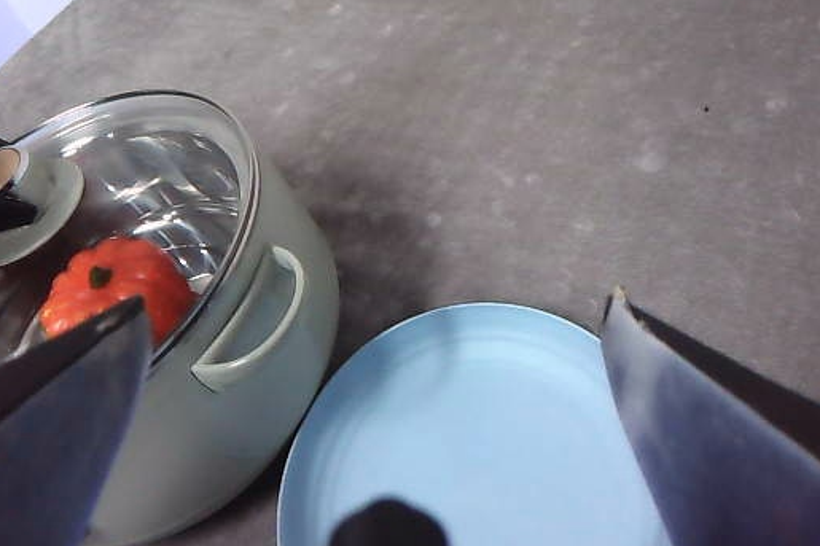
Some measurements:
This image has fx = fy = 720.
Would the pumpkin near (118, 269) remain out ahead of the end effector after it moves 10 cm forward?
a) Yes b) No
a
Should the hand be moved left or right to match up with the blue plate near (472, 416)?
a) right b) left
a
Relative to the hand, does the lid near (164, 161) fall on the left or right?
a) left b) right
a
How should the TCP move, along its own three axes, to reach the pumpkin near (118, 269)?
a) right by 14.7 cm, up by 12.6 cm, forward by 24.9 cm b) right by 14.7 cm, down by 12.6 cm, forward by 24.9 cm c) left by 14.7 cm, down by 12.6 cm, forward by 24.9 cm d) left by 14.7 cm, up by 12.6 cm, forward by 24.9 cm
c
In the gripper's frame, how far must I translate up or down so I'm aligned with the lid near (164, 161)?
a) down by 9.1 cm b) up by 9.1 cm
a
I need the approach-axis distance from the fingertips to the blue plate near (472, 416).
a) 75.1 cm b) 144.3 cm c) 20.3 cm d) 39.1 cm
c
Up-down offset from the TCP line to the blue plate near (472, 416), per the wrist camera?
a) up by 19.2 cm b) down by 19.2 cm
b
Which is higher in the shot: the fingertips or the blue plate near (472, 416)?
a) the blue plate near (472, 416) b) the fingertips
b
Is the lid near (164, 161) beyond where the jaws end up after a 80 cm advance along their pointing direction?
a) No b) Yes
a
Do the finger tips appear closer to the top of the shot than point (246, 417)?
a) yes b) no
a
